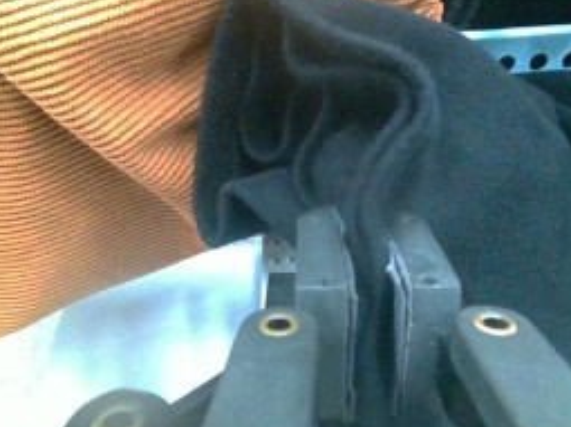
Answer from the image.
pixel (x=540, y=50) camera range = 21 centimeters
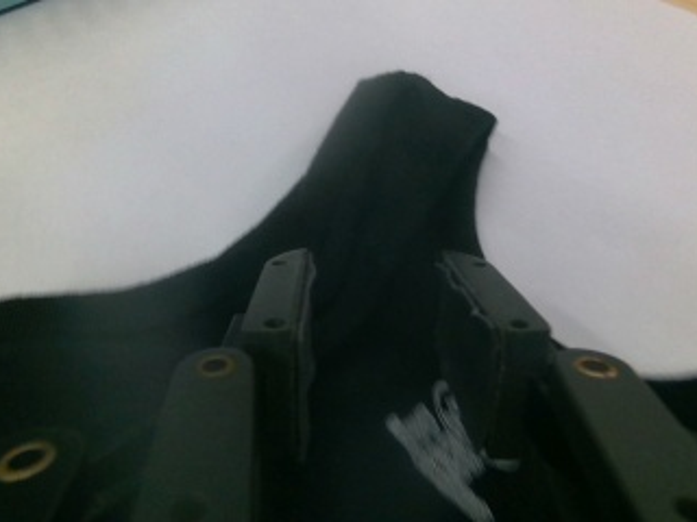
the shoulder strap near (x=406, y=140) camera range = 16 centimeters
